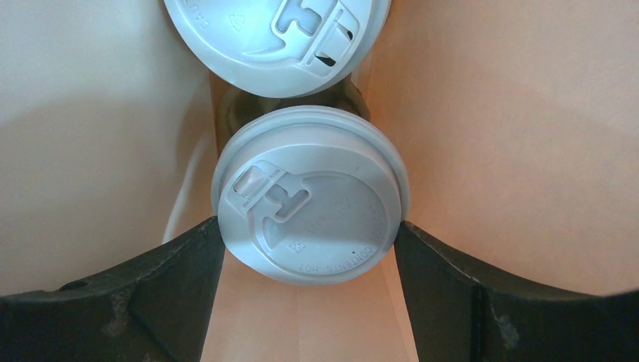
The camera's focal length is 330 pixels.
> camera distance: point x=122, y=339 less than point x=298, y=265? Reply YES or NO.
YES
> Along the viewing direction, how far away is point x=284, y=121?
roughly 12.7 cm
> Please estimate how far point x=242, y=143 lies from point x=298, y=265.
roughly 6.0 cm
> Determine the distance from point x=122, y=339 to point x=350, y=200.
roughly 8.9 cm
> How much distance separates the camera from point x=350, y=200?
roughly 13.3 cm
